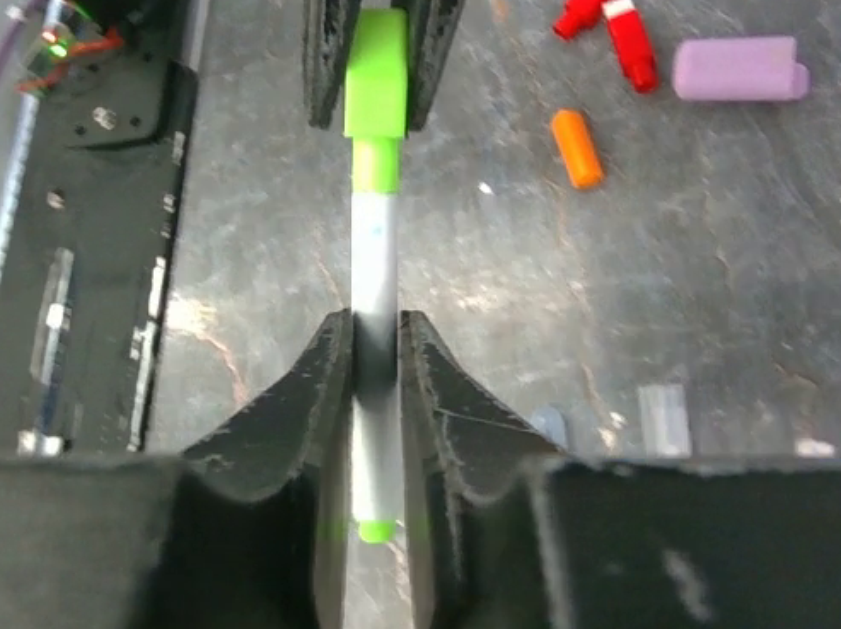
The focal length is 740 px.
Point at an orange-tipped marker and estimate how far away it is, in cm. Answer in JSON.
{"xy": [567, 125], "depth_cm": 29.3}
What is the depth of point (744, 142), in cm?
27.3
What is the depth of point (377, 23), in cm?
13.3
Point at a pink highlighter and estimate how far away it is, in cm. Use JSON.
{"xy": [727, 69], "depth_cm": 26.5}
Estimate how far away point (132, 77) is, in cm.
40.4
